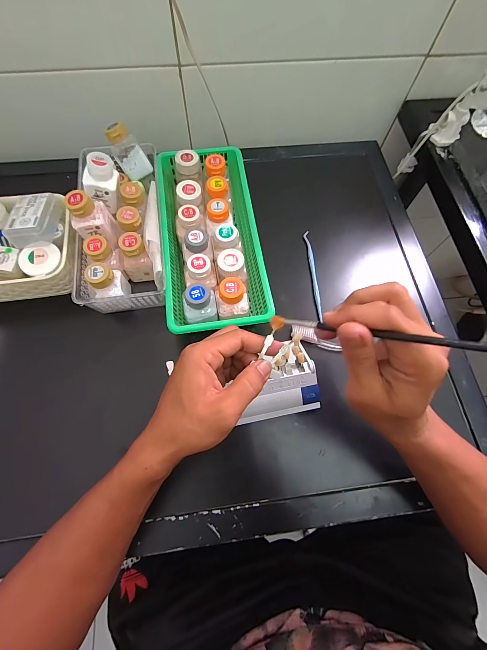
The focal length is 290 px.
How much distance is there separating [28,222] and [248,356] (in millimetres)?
334

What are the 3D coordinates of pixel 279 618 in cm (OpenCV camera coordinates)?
(4.5, 36.3, 36.0)

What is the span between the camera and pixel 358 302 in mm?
252

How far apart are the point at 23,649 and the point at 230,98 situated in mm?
751

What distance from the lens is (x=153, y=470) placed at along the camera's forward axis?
0.25 meters

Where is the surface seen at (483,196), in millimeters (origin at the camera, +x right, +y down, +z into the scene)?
(358, -191, 434)

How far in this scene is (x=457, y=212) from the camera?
1.459ft

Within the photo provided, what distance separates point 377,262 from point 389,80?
320mm

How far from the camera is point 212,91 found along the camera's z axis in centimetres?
52.1

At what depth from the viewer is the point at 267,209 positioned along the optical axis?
595mm

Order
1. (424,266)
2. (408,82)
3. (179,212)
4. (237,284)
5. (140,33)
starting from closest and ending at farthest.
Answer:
1. (237,284)
2. (179,212)
3. (424,266)
4. (408,82)
5. (140,33)

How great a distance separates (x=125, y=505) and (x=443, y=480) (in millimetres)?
291

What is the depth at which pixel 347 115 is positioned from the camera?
0.57m

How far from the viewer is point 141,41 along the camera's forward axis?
2.001 ft

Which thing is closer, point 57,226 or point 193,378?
point 193,378

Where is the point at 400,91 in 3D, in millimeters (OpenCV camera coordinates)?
(289, -429, 535)

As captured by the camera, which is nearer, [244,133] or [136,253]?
[136,253]

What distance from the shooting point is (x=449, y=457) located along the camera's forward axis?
0.27m

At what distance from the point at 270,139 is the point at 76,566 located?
0.70 m

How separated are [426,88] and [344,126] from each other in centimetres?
14.4

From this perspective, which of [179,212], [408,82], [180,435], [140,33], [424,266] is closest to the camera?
[180,435]

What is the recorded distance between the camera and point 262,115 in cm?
56.3

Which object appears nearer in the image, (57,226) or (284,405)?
(284,405)
